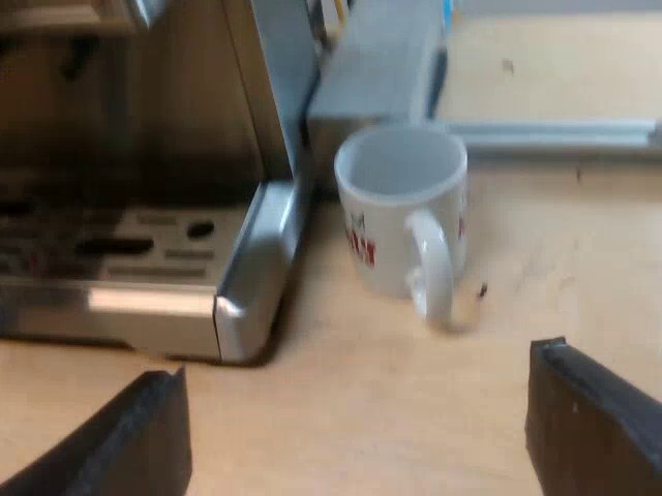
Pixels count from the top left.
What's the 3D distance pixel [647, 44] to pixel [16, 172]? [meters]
Approximately 0.577 meters

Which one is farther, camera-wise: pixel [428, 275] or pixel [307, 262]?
Pixel [307, 262]

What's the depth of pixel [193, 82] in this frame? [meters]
Approximately 0.409 meters

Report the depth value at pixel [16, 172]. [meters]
Approximately 0.495 meters

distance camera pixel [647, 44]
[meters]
Approximately 0.614 meters

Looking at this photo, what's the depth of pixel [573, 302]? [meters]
Approximately 0.405 meters

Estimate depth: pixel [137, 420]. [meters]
Approximately 0.090 meters

